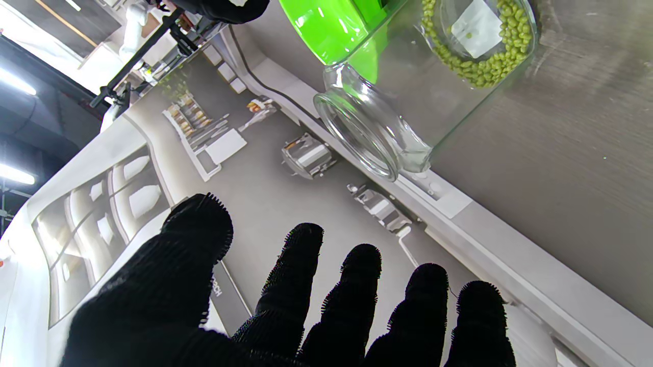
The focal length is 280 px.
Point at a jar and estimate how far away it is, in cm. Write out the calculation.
Location: (422, 59)
Endpoints: (379, 22), (473, 110)
Apparent size = sqrt((473 - 379)**2 + (110 - 22)**2) = 129 px
Physical size ~ 9.2 cm
Distance from the camera = focal length * physical size / apparent size = 280 * 9.2 / 129 = 20.0 cm
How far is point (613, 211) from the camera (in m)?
0.26
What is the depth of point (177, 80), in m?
1.03
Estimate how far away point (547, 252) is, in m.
0.42
